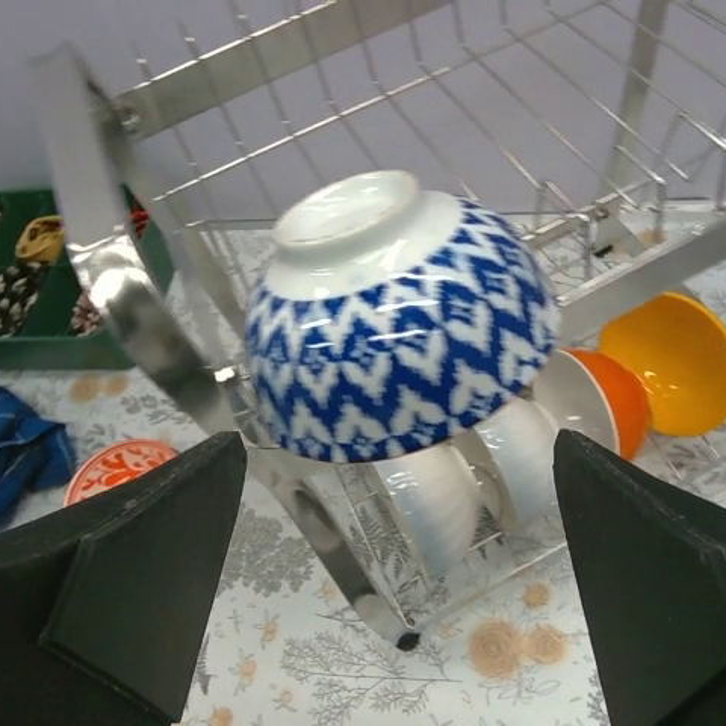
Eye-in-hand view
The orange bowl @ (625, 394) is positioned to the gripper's right.
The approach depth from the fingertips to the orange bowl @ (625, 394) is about 19.1 centimetres.
